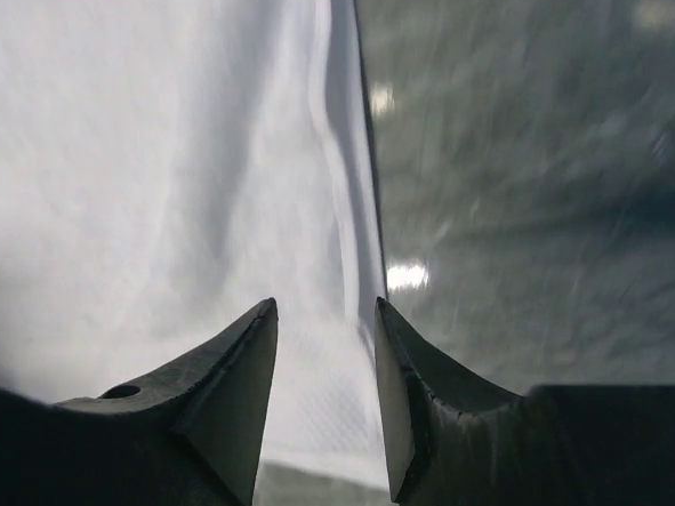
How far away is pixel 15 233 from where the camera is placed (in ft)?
0.996

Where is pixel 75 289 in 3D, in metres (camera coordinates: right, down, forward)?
(-0.172, 0.024, 0.295)

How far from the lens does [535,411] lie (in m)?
0.034

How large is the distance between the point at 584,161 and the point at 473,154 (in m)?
0.044

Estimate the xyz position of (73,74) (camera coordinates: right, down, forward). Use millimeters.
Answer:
(-148, -100, 251)

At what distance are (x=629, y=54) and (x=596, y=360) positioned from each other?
127 millimetres

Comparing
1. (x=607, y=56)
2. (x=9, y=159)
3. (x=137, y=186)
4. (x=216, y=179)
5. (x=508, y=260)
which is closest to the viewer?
(x=607, y=56)

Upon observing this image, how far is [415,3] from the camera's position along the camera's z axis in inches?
7.28

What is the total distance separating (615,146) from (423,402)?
6.17 inches

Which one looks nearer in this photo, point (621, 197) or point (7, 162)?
point (621, 197)

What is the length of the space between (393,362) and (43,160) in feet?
0.901

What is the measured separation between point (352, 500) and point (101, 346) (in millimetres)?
194

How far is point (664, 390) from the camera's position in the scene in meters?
0.034

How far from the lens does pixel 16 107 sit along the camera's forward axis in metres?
0.273

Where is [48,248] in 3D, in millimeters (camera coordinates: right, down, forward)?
(-190, -3, 294)

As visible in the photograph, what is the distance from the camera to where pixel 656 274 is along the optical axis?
7.17 inches

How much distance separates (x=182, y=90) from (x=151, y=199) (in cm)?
6.2

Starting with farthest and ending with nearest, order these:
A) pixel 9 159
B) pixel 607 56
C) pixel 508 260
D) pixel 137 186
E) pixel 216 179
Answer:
pixel 9 159, pixel 137 186, pixel 216 179, pixel 508 260, pixel 607 56

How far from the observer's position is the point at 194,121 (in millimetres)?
225

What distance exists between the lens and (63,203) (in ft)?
0.908

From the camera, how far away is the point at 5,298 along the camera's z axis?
33.0cm

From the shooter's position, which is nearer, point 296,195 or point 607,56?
point 607,56

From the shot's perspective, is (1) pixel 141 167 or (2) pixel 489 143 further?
(1) pixel 141 167
